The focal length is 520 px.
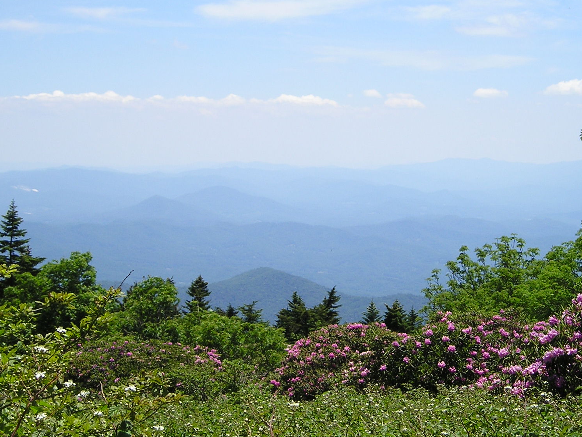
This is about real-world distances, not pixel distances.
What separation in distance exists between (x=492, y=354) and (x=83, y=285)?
28.0 metres

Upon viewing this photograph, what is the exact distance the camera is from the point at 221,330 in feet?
74.6

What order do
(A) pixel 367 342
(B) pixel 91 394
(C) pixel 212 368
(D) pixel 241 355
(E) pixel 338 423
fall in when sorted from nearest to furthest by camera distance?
(E) pixel 338 423, (B) pixel 91 394, (A) pixel 367 342, (C) pixel 212 368, (D) pixel 241 355

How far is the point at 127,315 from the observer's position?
998 inches

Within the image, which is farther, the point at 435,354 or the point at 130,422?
the point at 435,354

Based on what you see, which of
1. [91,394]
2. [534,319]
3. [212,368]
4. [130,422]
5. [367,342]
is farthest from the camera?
[534,319]

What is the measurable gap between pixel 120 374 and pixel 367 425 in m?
10.9

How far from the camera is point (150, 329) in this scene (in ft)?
78.9

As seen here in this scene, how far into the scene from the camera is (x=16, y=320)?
22.3 feet

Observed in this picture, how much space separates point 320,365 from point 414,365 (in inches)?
102

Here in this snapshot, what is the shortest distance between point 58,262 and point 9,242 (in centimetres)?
573

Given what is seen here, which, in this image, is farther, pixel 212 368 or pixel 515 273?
pixel 515 273

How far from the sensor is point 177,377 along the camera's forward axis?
525 inches

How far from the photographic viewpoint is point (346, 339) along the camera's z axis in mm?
12245

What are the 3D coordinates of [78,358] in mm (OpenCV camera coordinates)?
(-5873, 3902, 15011)

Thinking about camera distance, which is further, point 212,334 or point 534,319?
point 212,334

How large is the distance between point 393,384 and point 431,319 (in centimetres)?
174

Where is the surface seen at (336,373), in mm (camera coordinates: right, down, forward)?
(1015, 3410, 11383)

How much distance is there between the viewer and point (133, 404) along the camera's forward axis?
3.56 meters

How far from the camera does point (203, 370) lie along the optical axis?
45.3 ft

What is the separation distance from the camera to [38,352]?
12.1 ft

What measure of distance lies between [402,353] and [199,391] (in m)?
5.34

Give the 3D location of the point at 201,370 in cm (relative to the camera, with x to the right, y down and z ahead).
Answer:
(-229, 396, 1377)
